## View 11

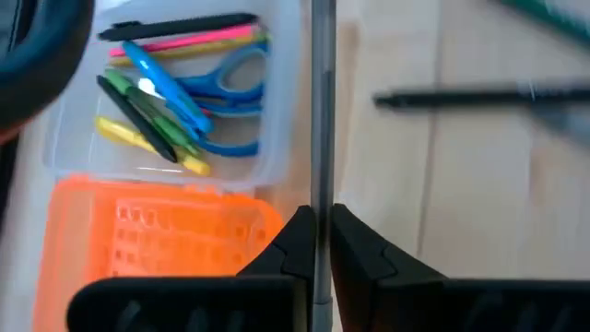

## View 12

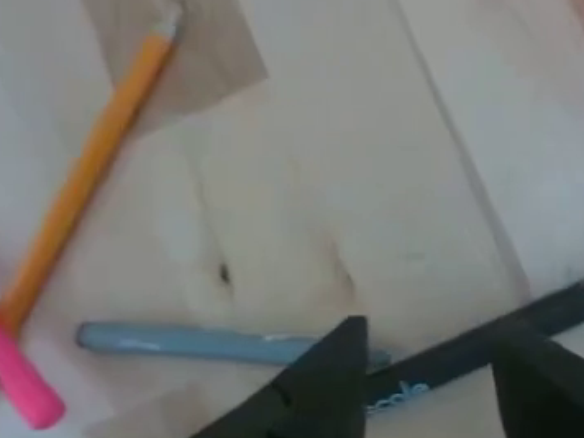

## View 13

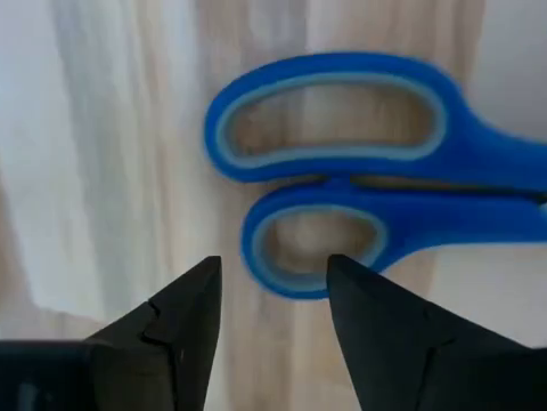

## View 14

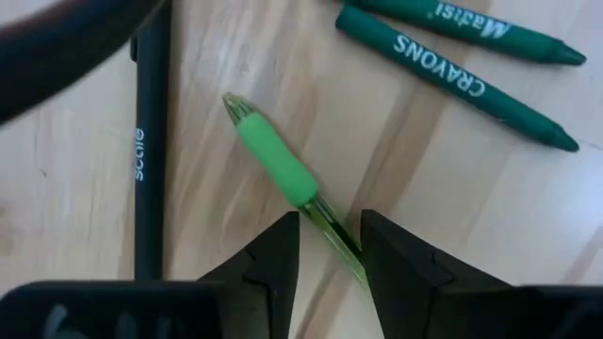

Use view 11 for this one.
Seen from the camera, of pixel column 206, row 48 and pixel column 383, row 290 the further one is pixel column 206, row 48.
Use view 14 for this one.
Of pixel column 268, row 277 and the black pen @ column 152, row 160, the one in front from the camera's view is pixel column 268, row 277.
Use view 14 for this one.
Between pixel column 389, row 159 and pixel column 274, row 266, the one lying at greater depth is pixel column 389, row 159.
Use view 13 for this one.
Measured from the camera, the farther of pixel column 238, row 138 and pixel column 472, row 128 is pixel column 238, row 138.
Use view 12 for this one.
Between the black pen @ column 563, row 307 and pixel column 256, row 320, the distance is 83 mm.
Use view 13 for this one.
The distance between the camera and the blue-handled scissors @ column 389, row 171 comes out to 106 mm.
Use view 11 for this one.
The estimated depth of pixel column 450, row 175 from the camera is 145 mm.
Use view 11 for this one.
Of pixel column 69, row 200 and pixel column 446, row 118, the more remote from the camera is pixel column 69, row 200.
